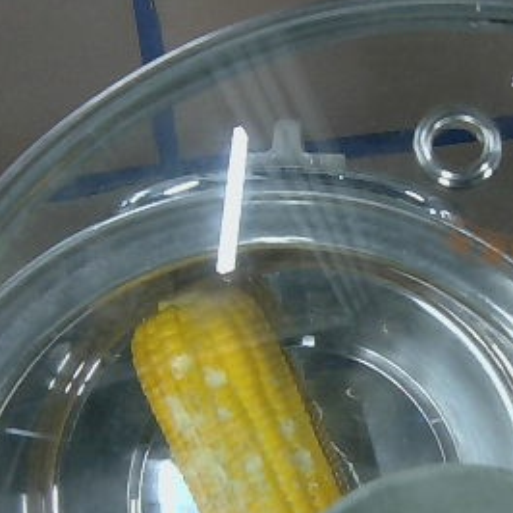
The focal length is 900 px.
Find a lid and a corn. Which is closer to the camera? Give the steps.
Lid: pixel (342, 213), depth ≈ 24.3 cm
Corn: pixel (218, 380), depth ≈ 30.0 cm
Comparison: 24.3 < 30.0
Closer to the camera: lid
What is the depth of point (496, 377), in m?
0.300
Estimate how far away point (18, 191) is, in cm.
18.2
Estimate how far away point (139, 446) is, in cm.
29.9
